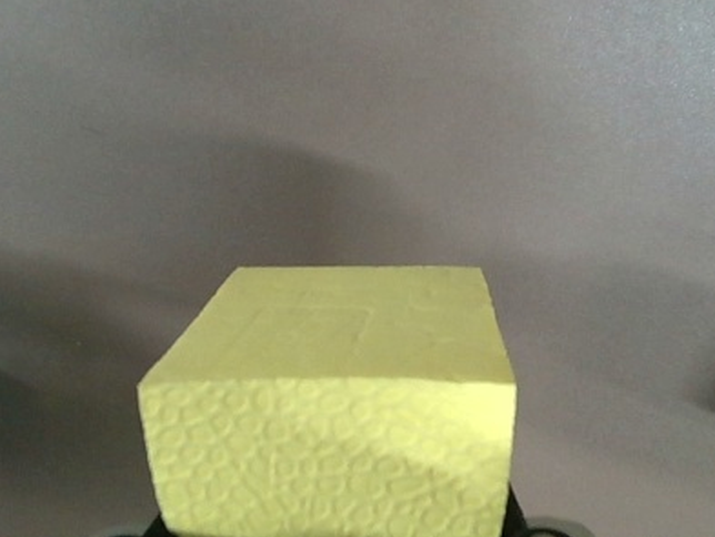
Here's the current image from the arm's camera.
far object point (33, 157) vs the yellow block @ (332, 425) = Point (33, 157)
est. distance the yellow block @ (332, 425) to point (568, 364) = 7.1 in
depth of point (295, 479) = 4.6 in
